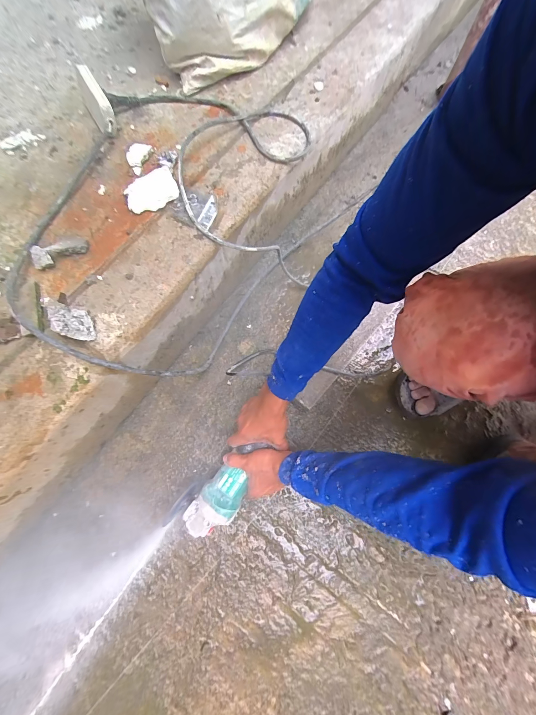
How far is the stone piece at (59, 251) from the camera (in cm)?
44.1
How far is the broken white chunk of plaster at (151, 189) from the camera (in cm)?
47.5
